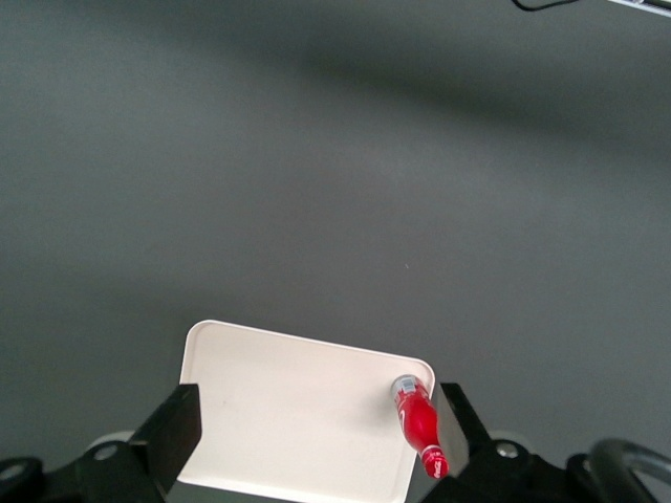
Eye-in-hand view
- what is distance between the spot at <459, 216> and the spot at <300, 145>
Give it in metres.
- 0.258 metres.
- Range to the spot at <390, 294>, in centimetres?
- 61.3 centimetres.
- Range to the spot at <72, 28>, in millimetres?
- 552 millimetres.
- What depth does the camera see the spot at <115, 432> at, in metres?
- 0.621 metres.
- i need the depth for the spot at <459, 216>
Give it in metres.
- 0.604 metres.
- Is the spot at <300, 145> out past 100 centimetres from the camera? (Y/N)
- N.
